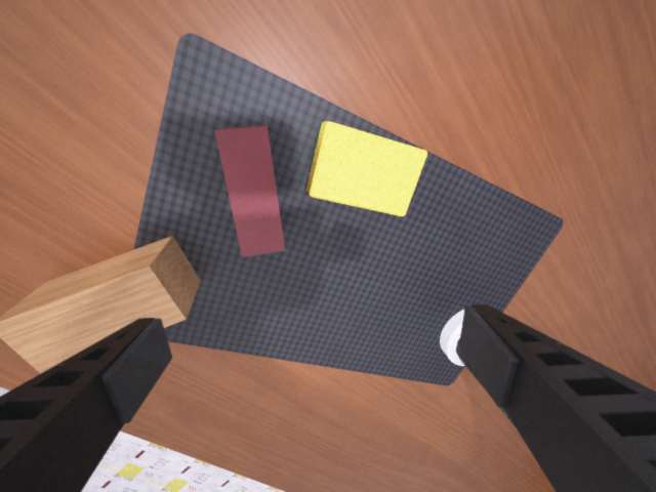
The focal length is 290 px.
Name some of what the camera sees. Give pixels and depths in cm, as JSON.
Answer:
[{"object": "block", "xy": [251, 189], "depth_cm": 22.1}, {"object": "sponge", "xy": [363, 169], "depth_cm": 24.8}]

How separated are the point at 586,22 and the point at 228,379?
529 millimetres

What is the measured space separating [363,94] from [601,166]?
30.7 cm

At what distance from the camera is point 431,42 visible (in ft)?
0.818

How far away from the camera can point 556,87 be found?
0.289m

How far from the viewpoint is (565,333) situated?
0.454 metres

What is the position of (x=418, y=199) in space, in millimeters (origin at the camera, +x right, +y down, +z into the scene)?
(96, -50, 305)

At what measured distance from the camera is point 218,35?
8.54 inches

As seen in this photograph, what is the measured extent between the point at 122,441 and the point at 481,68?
2.188 meters

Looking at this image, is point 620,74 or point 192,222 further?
point 620,74

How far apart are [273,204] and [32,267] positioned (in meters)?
0.225

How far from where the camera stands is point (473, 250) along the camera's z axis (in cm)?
34.7

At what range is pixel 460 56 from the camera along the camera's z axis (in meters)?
0.259

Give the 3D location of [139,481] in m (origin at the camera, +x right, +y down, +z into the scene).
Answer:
(-1.123, 1.404, 1.711)

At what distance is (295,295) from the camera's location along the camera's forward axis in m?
0.320

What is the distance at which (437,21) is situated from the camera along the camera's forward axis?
9.60 inches

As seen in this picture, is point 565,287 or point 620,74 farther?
point 565,287
